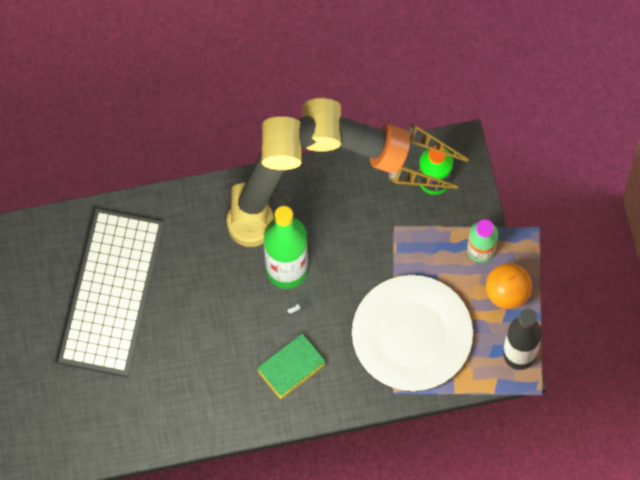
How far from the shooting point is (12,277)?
4901mm

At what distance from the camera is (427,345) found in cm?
484.9

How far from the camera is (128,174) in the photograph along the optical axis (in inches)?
223.02

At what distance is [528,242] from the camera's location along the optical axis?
4916mm

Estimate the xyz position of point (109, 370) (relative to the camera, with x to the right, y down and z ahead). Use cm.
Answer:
(-37.9, 23.5, 482.8)

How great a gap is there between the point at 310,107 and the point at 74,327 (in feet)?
2.126

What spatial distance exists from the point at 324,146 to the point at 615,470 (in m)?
1.235

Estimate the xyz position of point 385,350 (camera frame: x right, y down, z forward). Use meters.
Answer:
(0.119, 0.200, 4.847)

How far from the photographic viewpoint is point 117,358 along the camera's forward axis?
15.863 feet

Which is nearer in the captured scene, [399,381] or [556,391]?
[399,381]

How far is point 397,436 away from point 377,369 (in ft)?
2.218

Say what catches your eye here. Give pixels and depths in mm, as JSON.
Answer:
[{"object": "bottle", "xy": [435, 169], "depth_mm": 4848}]

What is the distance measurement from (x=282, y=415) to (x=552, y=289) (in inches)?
38.01

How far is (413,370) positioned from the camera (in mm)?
4832

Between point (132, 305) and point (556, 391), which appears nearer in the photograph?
point (132, 305)

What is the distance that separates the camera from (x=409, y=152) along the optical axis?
497.4 centimetres

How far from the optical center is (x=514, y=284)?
4.811 meters
